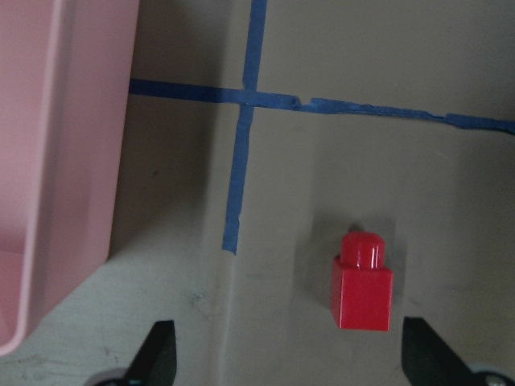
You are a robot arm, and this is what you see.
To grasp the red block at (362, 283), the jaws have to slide right.
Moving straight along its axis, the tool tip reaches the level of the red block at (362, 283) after 0.063m.
